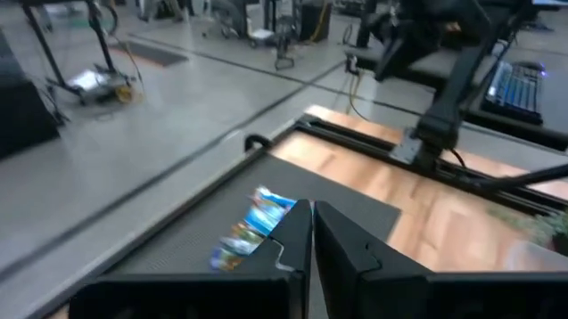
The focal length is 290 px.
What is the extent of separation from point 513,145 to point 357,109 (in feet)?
4.25

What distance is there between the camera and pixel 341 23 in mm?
5101

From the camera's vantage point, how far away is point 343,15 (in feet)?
16.92

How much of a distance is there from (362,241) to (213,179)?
608mm

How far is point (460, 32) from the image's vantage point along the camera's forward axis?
32.1cm

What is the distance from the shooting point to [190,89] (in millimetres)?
3092

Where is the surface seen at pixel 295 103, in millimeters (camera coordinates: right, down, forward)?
(114, -550, 2860)

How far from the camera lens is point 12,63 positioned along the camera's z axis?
2152 mm

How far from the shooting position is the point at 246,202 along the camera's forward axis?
61.5 centimetres

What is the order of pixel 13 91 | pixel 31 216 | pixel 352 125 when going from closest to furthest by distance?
pixel 352 125 < pixel 31 216 < pixel 13 91

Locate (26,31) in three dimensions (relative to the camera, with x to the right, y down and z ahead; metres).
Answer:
(-2.799, -1.389, 3.141)

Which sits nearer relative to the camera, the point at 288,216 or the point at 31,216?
the point at 288,216

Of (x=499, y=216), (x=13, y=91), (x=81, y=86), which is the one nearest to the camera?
(x=499, y=216)

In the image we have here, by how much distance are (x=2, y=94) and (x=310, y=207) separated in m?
2.77

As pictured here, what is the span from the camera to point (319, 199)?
2.063ft

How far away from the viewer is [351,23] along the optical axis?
5.03 meters

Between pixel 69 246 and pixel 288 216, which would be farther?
pixel 69 246

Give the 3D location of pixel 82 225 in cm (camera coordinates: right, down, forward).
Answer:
(-112.9, 37.2, 160.5)

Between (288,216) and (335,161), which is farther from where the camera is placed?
(335,161)

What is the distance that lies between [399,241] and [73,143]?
100.80 inches

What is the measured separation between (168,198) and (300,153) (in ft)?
4.26

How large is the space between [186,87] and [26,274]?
87.20 inches

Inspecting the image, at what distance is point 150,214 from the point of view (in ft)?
5.49
